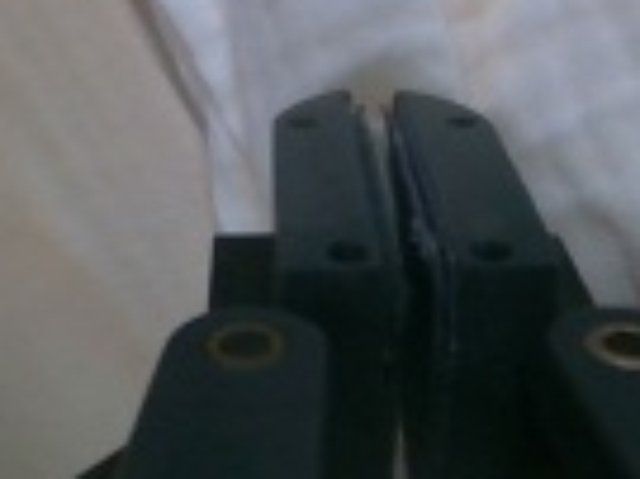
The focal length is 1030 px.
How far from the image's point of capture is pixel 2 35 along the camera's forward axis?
0.135 metres

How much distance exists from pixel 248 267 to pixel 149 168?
44 millimetres

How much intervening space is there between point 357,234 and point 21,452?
56mm

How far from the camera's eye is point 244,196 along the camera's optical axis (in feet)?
0.349

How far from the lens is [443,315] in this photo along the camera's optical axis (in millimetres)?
76

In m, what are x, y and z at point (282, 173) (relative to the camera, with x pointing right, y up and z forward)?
(-0.003, 0.006, 0.087)

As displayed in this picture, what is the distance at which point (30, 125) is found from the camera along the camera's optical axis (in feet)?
0.426

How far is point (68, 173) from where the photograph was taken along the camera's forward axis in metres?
0.127

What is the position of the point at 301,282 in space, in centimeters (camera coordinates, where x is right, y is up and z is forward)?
(-0.1, -0.3, 7.6)

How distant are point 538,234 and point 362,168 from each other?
0.055 feet

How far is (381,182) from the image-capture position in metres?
0.090

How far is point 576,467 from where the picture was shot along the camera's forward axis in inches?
2.60

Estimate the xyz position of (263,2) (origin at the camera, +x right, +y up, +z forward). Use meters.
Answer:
(-0.006, 0.025, 0.109)

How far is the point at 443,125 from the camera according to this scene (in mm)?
91

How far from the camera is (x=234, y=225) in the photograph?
111 millimetres
